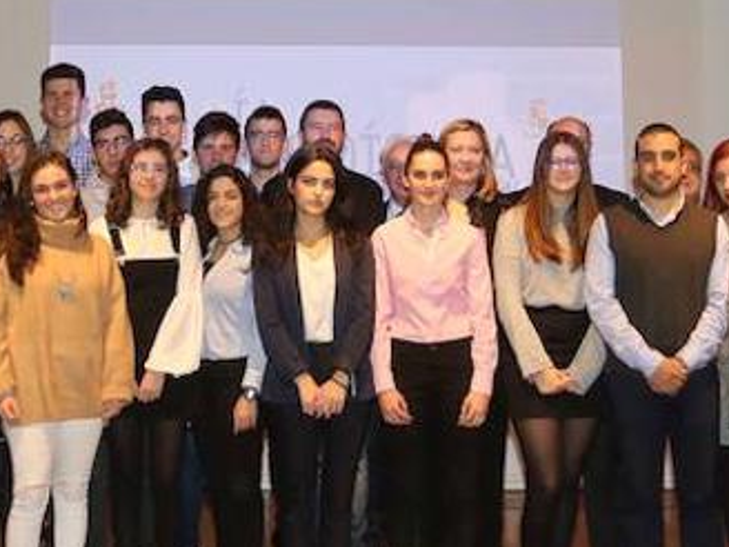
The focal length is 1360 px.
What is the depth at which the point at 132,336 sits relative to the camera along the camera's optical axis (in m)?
3.88

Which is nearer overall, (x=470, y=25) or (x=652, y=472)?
(x=652, y=472)

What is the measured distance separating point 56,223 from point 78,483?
0.73 metres

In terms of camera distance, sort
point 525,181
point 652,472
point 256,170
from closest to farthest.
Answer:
point 652,472 → point 256,170 → point 525,181

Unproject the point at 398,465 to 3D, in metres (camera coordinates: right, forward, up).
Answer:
(0.10, 3.80, -0.54)

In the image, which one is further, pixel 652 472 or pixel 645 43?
pixel 645 43

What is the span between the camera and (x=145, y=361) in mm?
3915

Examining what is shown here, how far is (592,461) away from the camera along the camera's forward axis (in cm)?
428

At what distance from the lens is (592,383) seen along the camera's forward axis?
378 centimetres

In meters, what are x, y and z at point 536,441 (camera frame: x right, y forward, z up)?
(0.48, 3.78, -0.47)

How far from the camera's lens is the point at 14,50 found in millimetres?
6712

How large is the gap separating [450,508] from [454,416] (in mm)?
259

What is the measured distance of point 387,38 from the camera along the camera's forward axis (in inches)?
265

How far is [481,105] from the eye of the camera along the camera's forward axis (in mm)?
6708

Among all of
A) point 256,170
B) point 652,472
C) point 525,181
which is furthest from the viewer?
point 525,181

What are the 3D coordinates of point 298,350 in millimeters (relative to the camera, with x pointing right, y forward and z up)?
(-184, 3831, -216)

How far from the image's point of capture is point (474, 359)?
149 inches

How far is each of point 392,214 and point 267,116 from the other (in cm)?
55

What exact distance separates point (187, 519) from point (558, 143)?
1653mm

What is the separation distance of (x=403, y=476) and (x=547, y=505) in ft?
1.35

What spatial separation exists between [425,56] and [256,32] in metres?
0.84

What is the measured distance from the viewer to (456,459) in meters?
3.80
